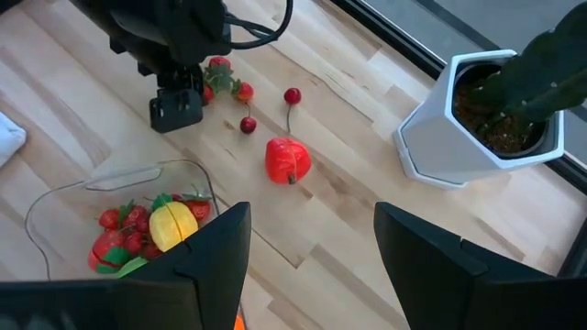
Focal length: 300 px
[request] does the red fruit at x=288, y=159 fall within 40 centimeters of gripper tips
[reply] Yes
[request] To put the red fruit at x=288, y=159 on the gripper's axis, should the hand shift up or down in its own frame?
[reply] Down
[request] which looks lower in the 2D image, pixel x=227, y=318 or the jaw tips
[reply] Pixel x=227, y=318
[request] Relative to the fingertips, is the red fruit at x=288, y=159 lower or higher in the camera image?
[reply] Higher
